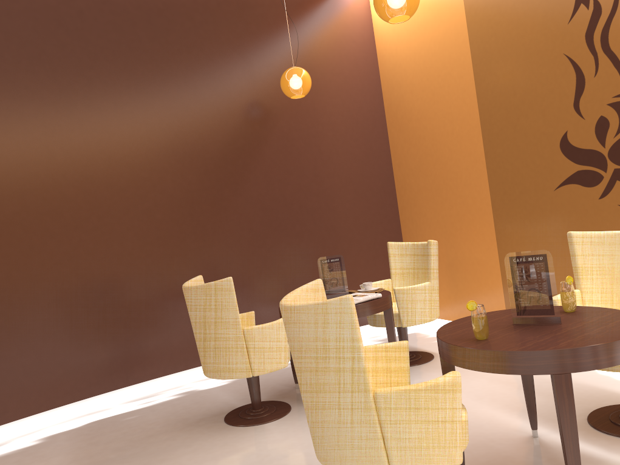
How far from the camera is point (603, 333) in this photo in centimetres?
214

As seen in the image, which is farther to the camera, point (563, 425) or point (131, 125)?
point (131, 125)

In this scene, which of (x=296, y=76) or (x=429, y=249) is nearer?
(x=429, y=249)

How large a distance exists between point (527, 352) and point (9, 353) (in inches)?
150

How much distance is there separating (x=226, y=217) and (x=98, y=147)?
1.33 metres

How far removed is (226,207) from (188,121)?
90 centimetres

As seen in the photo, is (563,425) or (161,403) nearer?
(563,425)

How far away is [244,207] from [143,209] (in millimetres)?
999

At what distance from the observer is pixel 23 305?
4245mm

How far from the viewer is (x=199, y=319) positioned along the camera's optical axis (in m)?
3.54

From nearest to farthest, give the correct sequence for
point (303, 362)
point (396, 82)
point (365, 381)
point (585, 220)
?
1. point (365, 381)
2. point (303, 362)
3. point (585, 220)
4. point (396, 82)

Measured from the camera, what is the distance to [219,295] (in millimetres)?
3423

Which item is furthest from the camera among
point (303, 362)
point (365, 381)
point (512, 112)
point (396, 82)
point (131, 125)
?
point (396, 82)

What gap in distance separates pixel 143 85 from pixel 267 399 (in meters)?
3.03

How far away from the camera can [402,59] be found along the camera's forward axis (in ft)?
18.8

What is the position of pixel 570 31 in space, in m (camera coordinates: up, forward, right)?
(1.42, 3.81, 1.84)

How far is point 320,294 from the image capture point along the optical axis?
2.45 meters

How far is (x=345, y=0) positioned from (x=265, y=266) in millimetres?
3107

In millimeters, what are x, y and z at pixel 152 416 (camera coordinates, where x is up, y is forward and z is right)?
(-1400, 4104, -1203)

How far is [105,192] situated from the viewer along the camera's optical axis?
471 cm

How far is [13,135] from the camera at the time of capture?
4298 millimetres

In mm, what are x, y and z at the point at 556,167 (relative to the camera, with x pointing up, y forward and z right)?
(489, 4074, 1866)

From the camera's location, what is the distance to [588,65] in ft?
12.2
